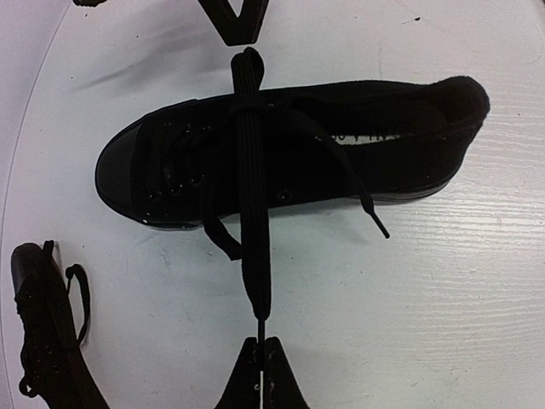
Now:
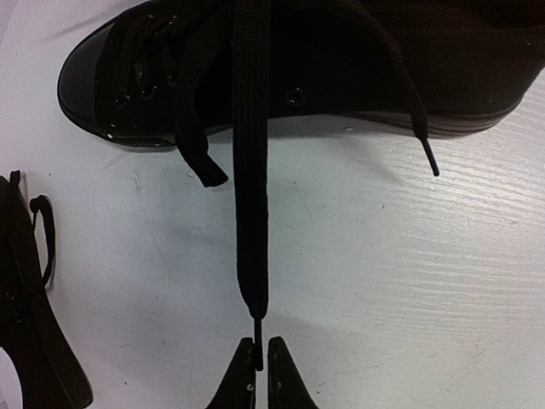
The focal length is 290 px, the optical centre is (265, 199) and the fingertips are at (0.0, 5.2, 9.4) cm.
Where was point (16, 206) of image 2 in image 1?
[51, 271]
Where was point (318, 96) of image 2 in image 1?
[299, 192]
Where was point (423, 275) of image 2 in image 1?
[398, 321]
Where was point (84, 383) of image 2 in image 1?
out of view
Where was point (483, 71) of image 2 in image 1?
[417, 160]
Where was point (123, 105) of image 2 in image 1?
[156, 199]
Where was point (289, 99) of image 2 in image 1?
[280, 196]
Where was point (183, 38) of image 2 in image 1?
[200, 150]
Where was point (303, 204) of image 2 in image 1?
[300, 274]
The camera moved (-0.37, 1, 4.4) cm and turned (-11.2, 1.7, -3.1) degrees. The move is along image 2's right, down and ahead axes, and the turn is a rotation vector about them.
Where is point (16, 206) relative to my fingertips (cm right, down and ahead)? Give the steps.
Match in image 1: (51, 271)
Lens distortion: too large to triangulate
Depth by eye ≈ 20.4 cm
Right of the camera ≈ -23.5 cm
Down from the camera ≈ 0.7 cm
Offset = (right, down, depth) − fingertips = (-23.5, 0.7, 20.4) − (0.0, 5.2, 9.4) = (-23.5, -4.5, 11.0) cm
Would the fingertips close on that exact spot? no
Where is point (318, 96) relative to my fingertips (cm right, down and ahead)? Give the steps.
Match in image 1: (299, 192)
Lens distortion: too large to triangulate
Depth by eye ≈ 9.9 cm
Right of the camera ≈ 1.9 cm
Down from the camera ≈ -3.7 cm
Offset = (right, down, depth) − fingertips = (1.9, -3.7, 9.9) − (0.0, 5.2, 9.4) = (1.9, -8.9, 0.5) cm
Would the fingertips close on that exact spot? no
